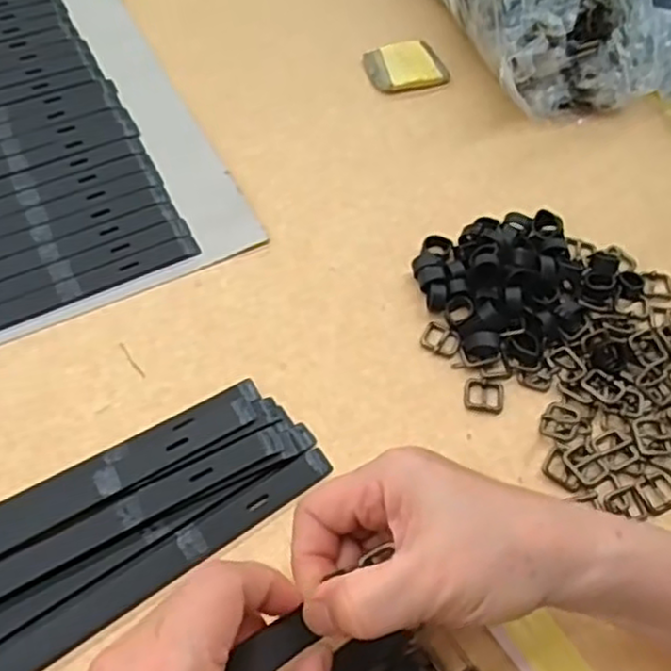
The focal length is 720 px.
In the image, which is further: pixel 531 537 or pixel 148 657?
pixel 531 537

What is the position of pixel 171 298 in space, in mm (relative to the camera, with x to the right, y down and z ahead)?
(-99, -22, 434)

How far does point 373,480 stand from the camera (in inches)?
11.71

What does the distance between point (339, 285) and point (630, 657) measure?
25.2 centimetres

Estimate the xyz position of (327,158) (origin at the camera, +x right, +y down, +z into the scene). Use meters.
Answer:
(-0.006, -0.124, 0.505)

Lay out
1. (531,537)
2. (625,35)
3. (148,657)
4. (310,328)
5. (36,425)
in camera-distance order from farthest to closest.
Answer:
(625,35), (310,328), (36,425), (531,537), (148,657)

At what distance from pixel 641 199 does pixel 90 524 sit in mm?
409

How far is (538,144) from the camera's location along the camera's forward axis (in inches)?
20.67

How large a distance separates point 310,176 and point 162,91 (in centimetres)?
13.4

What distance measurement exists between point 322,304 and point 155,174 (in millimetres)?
150

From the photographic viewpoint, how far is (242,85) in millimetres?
538

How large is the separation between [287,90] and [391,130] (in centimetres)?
8.6

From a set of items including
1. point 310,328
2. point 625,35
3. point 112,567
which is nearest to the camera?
point 112,567

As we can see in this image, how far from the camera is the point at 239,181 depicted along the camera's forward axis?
19.14 inches

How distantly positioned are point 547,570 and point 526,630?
0.274 feet

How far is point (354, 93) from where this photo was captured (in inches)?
21.17

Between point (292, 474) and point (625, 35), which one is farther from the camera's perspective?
point (625, 35)

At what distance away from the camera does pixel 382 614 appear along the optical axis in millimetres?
263

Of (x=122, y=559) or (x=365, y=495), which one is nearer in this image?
(x=365, y=495)

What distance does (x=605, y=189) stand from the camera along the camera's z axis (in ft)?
1.642

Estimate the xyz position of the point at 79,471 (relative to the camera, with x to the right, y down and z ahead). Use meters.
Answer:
(-0.132, 0.070, 0.370)

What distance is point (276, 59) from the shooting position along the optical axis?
0.554m

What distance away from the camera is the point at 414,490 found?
29.2 centimetres
